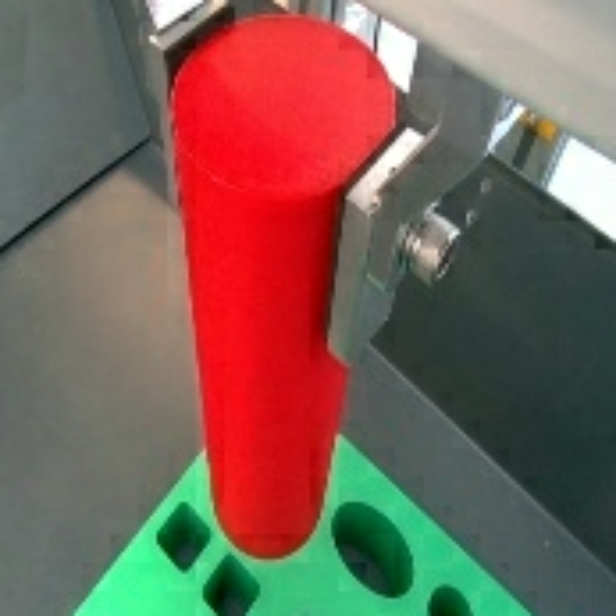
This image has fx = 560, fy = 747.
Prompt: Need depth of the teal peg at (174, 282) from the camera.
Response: Teal peg not visible

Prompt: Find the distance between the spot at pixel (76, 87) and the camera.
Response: 20.8 inches

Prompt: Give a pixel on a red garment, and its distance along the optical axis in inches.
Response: Not visible

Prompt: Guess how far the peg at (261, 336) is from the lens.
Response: 5.5 inches

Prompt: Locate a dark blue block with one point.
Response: Dark blue block not visible

